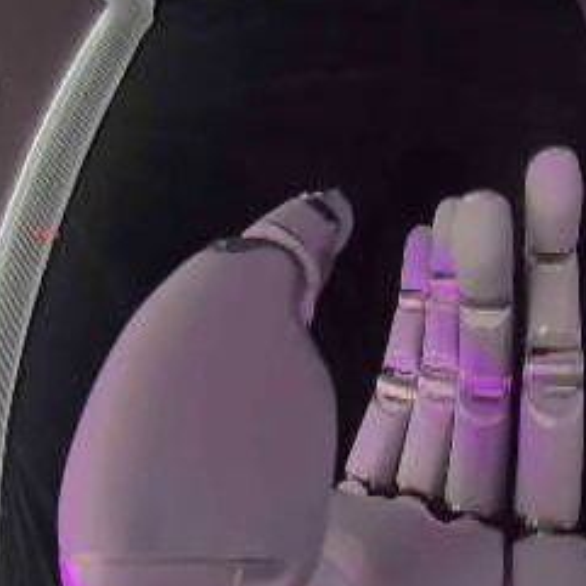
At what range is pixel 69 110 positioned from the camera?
114.3 cm

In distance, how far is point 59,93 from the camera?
1.101 meters

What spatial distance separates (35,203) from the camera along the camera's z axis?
3.689 ft

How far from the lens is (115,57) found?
1.212 m

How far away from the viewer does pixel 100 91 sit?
120.9cm
